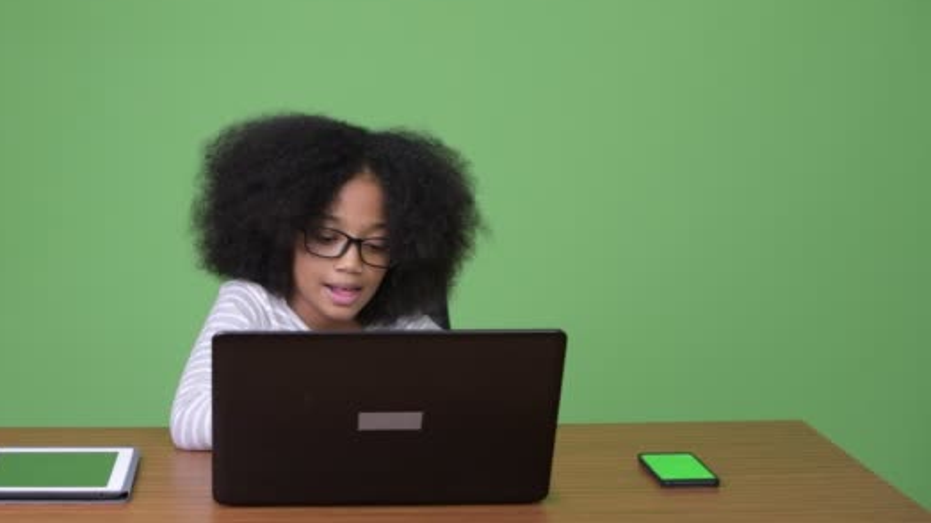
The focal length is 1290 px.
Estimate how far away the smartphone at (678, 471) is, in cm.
192.8
